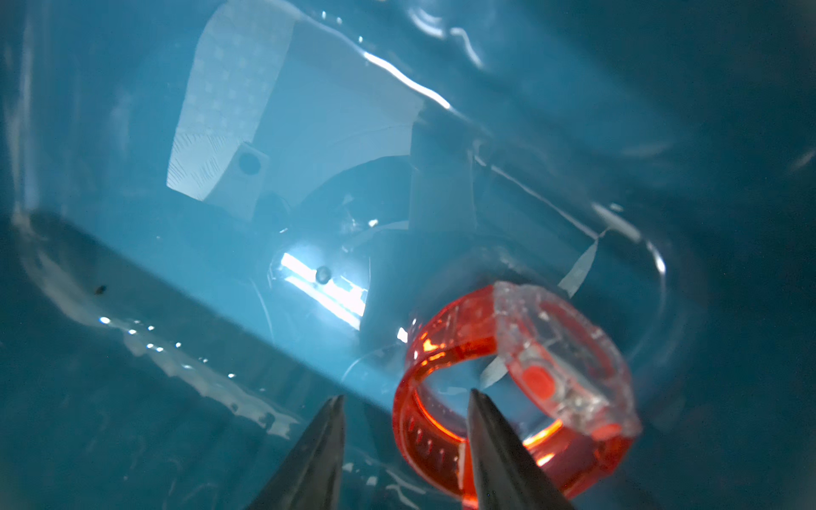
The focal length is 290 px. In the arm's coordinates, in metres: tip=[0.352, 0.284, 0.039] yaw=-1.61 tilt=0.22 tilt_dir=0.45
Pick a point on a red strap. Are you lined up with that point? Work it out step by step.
Red strap: pixel (424, 344)
Where the gripper would land: (405, 413)
Gap right in the picture ~ 0.006 m
Gap up in the picture ~ 0.024 m
Picture right, in the arm's axes = (cos(yaw), sin(yaw)) = (cos(-1.61), sin(-1.61)) = (-0.039, -0.999)
Picture up, in the arm's axes = (-sin(yaw), cos(yaw)) = (0.999, -0.039)
Move = gap right * picture right + gap up * picture up = 0.006 * (-0.039, -0.999) + 0.024 * (0.999, -0.039) = (0.024, -0.007) m
Goal = tip + move = (0.352, 0.284) + (0.024, -0.007) = (0.376, 0.277) m
Length of the move = sqrt(0.024**2 + (-0.007)**2) = 0.025 m
Lined up (within 0.02 m)? 0.025 >= 0.02, so no
